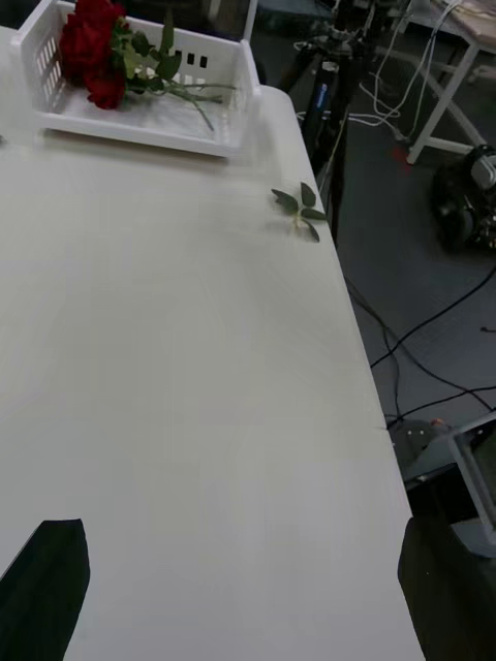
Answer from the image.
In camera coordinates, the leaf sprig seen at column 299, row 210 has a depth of 66.4 cm.
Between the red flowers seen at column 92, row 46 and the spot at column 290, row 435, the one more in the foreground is the spot at column 290, row 435.
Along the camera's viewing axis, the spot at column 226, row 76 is 80.8 cm out.
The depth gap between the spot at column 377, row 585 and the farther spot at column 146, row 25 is 39.1 cm.
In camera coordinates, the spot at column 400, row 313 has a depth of 173.2 cm.
